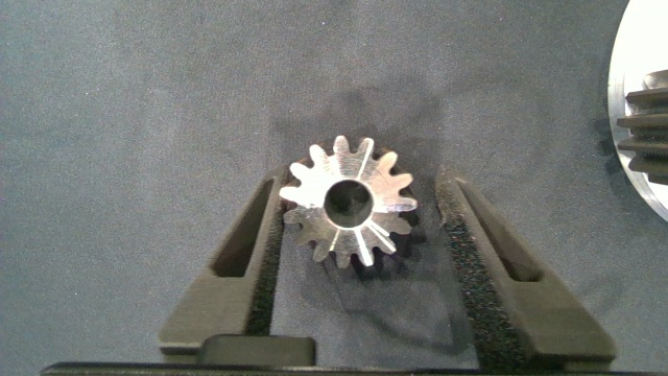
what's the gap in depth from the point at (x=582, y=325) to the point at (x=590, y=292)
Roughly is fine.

around 3 in

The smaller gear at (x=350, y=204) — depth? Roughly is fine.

around 5 in

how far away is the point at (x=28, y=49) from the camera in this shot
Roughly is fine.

around 5 in

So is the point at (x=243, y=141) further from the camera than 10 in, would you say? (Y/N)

N

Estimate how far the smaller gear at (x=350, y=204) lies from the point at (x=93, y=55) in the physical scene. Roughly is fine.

around 4 in

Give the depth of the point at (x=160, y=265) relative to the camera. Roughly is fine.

around 5 in

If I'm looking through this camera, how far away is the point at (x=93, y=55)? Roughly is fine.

around 5 in

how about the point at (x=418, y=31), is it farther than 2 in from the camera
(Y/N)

Y

